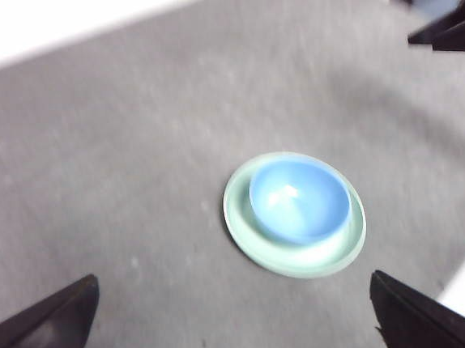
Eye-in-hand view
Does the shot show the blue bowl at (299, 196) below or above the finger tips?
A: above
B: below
A
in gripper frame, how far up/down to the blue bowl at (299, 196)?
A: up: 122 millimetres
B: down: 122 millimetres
B
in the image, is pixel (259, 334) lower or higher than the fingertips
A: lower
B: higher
A
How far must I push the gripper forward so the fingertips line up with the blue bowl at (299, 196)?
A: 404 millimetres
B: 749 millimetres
A
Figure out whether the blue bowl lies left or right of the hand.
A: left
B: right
B
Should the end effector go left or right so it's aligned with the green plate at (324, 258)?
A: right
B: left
A
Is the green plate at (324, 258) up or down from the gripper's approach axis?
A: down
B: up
A
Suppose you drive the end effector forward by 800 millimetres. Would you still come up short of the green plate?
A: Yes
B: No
B
